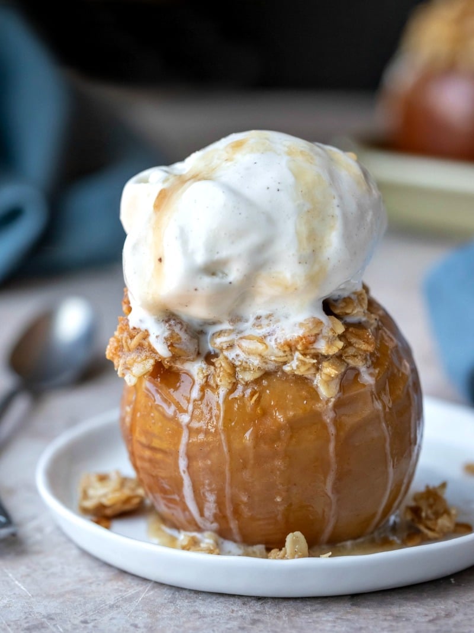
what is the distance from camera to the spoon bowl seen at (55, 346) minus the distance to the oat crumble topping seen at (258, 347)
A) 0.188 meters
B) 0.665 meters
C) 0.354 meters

A

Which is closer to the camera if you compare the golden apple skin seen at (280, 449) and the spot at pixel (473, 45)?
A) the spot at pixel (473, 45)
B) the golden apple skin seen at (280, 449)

B

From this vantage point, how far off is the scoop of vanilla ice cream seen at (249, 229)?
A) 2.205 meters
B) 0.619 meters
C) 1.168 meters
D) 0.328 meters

D

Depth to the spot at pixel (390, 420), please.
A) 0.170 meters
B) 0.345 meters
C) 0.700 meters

B

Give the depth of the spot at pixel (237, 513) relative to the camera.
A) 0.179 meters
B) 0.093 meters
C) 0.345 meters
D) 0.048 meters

C

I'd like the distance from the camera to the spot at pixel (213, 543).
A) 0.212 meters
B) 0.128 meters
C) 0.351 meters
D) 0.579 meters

C

